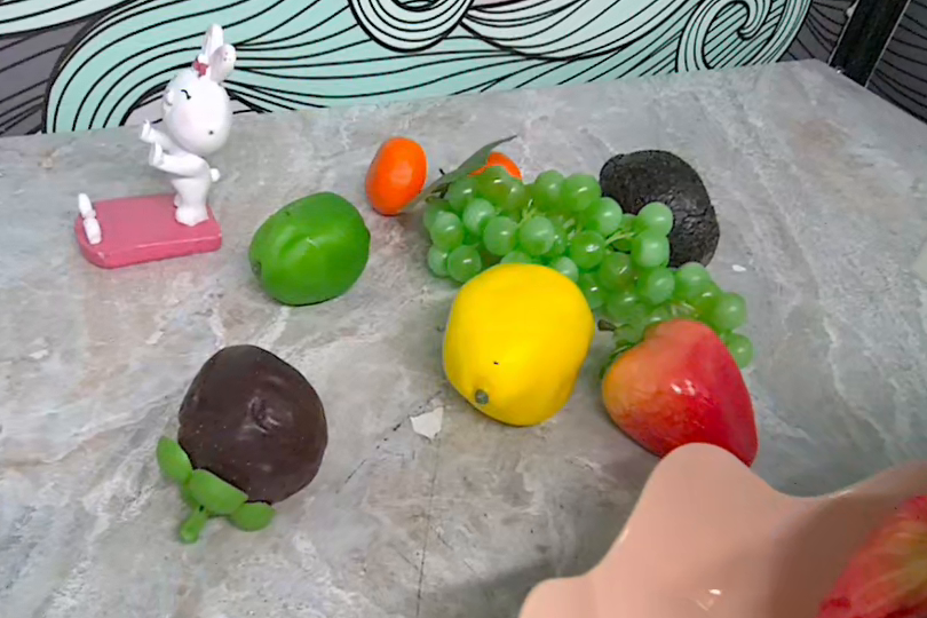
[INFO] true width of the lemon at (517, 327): 2.4 inches
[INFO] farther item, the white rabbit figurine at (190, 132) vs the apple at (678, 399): the white rabbit figurine
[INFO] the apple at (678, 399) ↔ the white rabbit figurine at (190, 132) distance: 10.7 inches
